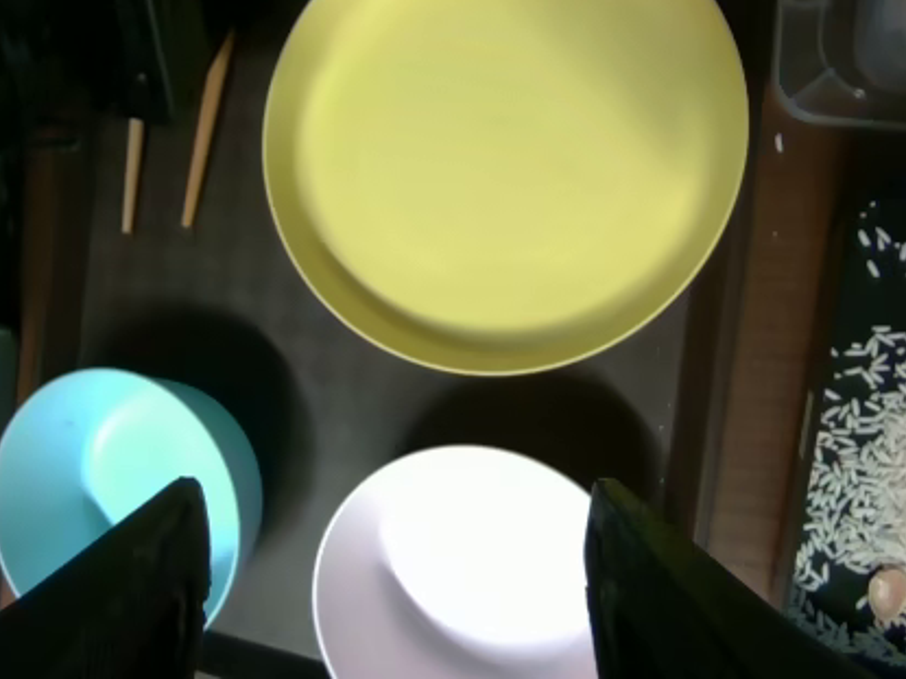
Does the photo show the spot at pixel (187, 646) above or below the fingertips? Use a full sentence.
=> The spot at pixel (187, 646) appears below the fingertips in the photo.
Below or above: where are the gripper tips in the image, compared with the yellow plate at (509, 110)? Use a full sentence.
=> In the image, the gripper tips are below the yellow plate at (509, 110).
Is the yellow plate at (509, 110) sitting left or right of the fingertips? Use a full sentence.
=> In this image, the yellow plate at (509, 110) sits on the gripper's right.
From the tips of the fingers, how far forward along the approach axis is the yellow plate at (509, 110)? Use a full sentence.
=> The fingertips would come level with the yellow plate at (509, 110) after a forward move of 21.7cm.
